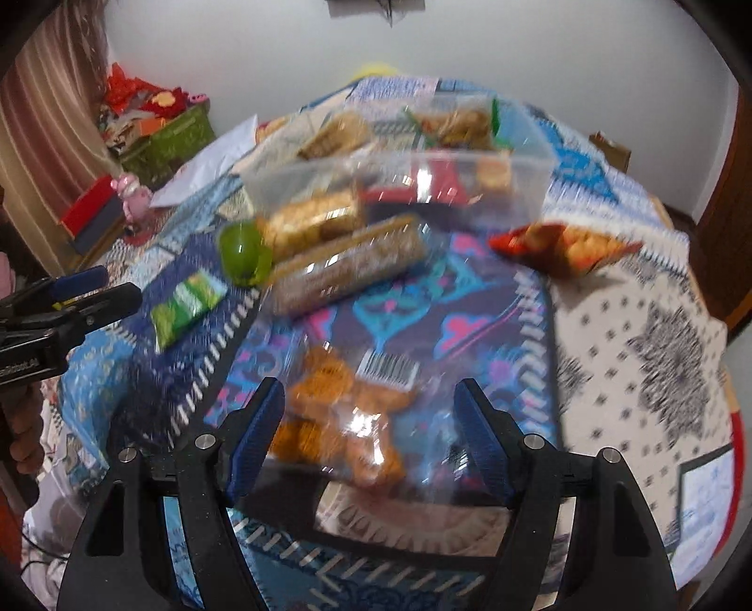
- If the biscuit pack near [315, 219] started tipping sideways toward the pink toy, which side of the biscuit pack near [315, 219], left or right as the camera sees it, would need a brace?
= left
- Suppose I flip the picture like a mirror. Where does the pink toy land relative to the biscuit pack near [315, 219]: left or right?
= right
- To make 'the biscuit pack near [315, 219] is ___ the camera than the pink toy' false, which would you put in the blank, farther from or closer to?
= farther from
